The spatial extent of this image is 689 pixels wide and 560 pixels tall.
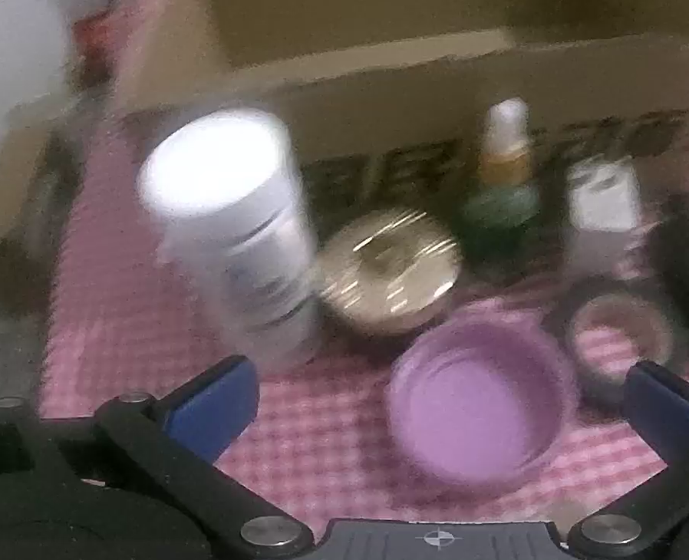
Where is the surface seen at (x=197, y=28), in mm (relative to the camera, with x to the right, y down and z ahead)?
(-96, -152, 325)

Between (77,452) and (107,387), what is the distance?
0.18 m

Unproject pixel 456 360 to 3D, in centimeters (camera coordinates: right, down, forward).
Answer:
(4.5, 3.3, 23.0)

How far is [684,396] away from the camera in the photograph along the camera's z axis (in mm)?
96

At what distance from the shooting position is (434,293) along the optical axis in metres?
0.22

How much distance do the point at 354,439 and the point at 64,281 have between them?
0.618 ft

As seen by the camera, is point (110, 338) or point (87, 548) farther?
point (110, 338)

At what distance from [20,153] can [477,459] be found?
3.149 ft

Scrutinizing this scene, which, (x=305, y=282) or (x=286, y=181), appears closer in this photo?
(x=286, y=181)

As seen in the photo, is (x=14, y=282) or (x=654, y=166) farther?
(x=14, y=282)

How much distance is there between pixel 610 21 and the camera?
36.4 cm

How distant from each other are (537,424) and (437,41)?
0.30 m

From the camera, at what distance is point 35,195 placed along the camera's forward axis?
0.85 m

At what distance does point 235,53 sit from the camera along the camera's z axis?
39.2cm

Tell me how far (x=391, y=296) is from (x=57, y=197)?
3.196ft

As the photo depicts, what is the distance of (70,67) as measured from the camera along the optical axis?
1277mm

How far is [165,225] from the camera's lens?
181 millimetres

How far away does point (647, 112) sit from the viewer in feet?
0.72

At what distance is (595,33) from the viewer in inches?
15.31

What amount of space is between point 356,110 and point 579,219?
101mm

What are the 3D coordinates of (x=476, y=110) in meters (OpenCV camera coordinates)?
(0.049, -0.065, 0.209)

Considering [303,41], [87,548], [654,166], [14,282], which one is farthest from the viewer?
[14,282]

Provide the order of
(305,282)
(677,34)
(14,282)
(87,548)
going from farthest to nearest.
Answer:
(14,282), (677,34), (305,282), (87,548)
